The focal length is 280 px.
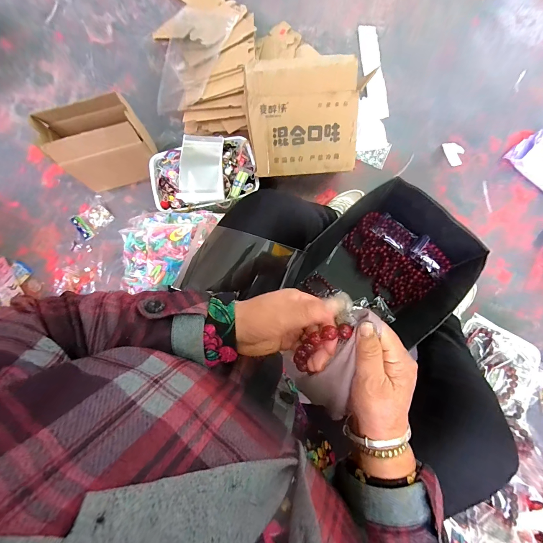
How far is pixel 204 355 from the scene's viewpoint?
0.893ft

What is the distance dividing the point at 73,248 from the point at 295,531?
3.100 feet

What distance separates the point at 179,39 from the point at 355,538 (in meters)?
1.23

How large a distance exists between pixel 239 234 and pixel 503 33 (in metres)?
1.35

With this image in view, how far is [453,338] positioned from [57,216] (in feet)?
3.82

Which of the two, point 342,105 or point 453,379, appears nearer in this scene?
point 453,379

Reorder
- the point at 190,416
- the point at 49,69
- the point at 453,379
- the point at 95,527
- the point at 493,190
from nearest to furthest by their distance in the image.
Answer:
the point at 95,527 → the point at 190,416 → the point at 453,379 → the point at 493,190 → the point at 49,69

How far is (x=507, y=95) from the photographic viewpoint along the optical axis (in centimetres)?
98.3

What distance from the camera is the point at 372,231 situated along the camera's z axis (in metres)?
0.81

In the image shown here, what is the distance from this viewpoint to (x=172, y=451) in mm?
181

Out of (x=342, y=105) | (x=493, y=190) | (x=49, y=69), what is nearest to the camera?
(x=342, y=105)

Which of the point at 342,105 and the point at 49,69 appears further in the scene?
the point at 49,69

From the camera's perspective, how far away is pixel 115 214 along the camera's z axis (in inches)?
36.06

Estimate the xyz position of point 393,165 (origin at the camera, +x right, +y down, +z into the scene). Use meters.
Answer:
(0.402, -0.350, 0.913)

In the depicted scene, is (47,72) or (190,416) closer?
(190,416)

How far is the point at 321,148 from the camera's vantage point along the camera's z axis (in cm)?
74.0

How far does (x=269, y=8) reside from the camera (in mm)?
1051

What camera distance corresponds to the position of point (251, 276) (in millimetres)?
445

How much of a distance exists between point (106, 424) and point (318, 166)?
732 millimetres

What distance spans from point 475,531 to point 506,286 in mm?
622

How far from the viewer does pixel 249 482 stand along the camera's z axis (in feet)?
0.61

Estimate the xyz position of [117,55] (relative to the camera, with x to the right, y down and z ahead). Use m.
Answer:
(-0.560, -0.786, 1.013)

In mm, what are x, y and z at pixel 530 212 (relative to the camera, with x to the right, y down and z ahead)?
(799, -183, 859)
